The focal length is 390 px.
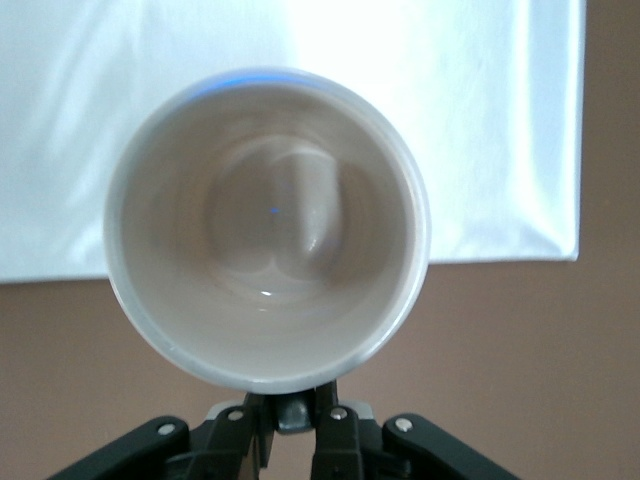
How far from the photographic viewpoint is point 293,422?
12.9 cm

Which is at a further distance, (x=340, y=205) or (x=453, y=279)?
(x=453, y=279)

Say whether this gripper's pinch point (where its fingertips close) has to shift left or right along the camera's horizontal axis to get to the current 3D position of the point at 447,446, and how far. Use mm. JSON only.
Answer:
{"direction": "right", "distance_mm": 43}

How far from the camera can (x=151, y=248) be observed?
137 millimetres

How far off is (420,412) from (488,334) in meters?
0.081

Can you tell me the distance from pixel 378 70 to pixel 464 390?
0.832ft

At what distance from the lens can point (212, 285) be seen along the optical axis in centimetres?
17.0

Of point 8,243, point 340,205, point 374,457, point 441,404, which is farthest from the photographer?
point 441,404

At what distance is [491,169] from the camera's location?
0.962ft

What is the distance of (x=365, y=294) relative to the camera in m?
0.148

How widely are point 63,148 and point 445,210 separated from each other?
272 millimetres

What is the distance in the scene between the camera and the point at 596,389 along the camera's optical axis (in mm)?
318

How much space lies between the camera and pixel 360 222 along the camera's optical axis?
0.180 metres

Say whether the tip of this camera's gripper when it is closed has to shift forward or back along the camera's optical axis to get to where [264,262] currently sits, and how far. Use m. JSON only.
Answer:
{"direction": "forward", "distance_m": 0.028}

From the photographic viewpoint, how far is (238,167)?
0.609ft

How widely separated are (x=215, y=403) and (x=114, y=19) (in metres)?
0.276

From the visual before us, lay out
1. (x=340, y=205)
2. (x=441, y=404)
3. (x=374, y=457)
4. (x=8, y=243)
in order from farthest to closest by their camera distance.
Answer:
(x=441, y=404) → (x=8, y=243) → (x=340, y=205) → (x=374, y=457)

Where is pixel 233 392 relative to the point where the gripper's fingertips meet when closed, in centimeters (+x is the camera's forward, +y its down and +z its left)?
(11.9, 5.1, 5.4)

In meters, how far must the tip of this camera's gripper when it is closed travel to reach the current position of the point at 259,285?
0.049

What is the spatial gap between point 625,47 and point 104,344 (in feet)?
1.481

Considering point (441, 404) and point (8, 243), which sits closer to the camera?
point (8, 243)

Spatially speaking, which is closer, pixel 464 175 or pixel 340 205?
pixel 340 205

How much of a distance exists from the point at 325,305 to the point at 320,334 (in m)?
0.026

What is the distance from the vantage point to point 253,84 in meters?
0.126

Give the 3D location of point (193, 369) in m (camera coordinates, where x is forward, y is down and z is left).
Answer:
(0.111, 0.037, 0.037)

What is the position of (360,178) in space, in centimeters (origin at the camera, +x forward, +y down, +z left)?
(17.4, -2.8, -1.7)

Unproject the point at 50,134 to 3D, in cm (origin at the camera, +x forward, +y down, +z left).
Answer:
(25.6, -7.2, 18.2)
